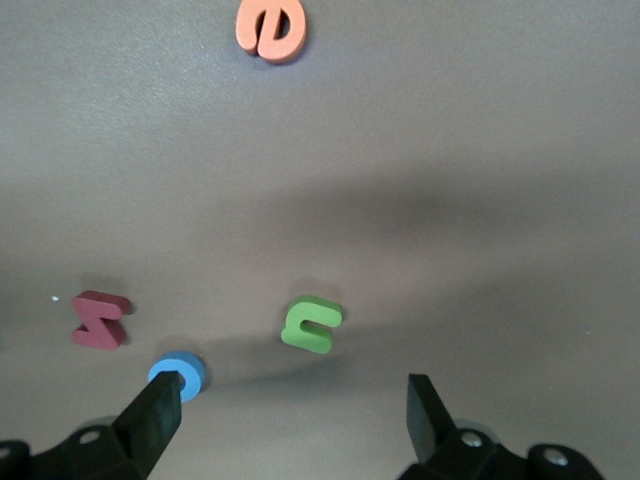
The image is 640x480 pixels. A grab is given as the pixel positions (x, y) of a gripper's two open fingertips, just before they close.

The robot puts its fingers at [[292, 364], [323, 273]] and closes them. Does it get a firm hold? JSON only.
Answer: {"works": true}

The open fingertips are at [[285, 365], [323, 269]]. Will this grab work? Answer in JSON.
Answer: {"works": true}

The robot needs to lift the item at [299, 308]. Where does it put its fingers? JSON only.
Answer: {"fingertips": [[263, 307], [358, 335]]}

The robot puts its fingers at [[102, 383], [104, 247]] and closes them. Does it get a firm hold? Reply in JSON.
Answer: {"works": true}

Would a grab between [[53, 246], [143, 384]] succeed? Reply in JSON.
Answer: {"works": true}

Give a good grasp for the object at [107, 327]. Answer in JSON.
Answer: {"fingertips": [[38, 301], [165, 334]]}

